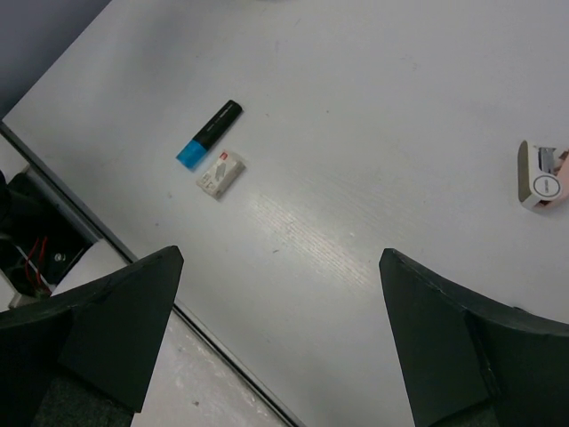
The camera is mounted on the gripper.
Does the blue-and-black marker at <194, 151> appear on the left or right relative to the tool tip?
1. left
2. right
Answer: 1.
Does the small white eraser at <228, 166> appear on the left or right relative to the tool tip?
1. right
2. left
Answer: 2.
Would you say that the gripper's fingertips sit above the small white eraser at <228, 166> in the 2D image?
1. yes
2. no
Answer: 2.
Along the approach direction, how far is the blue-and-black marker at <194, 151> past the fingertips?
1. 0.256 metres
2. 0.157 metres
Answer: 1.
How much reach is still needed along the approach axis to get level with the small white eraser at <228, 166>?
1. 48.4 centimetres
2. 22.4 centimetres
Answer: 2.
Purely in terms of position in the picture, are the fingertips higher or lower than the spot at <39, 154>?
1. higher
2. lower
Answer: 2.
